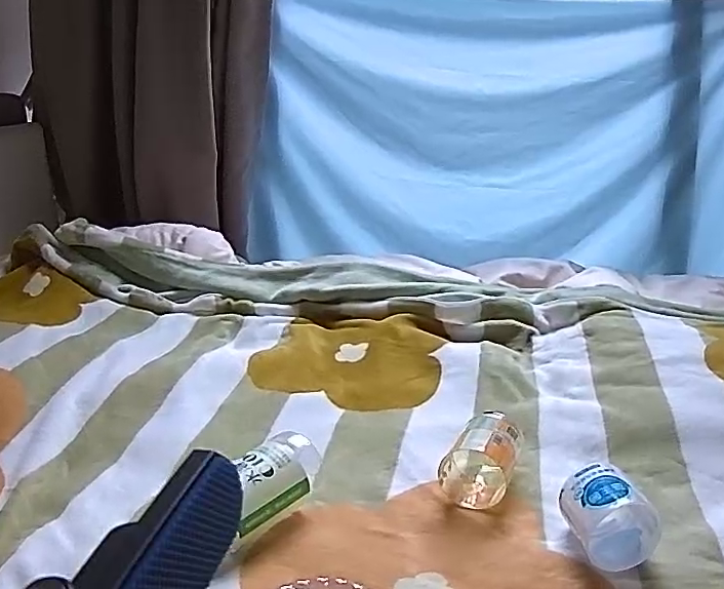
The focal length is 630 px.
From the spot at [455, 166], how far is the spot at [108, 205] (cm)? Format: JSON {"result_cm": 74.4}
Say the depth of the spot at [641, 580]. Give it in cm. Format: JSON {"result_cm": 38.3}
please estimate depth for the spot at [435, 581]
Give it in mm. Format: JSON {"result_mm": 416}
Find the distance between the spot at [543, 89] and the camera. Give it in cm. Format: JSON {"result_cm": 118.8}
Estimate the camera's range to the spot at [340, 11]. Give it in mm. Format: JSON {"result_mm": 1218}
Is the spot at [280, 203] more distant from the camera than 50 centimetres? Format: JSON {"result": true}
